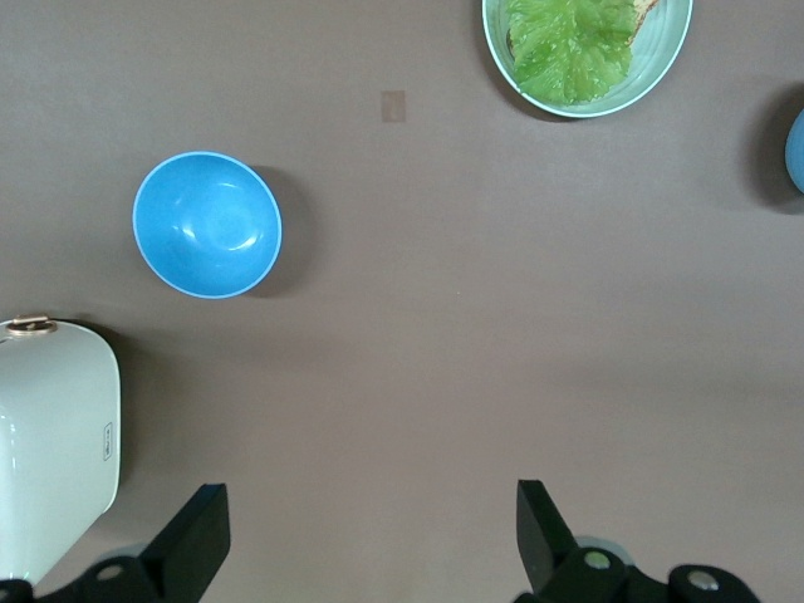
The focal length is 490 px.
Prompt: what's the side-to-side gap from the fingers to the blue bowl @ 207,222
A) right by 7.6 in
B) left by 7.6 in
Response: B

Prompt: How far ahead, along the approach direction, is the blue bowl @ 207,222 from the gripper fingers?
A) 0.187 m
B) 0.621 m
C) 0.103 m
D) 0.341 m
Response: D

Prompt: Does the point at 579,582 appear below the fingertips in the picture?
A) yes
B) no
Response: A

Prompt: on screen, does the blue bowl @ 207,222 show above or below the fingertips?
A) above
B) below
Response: A

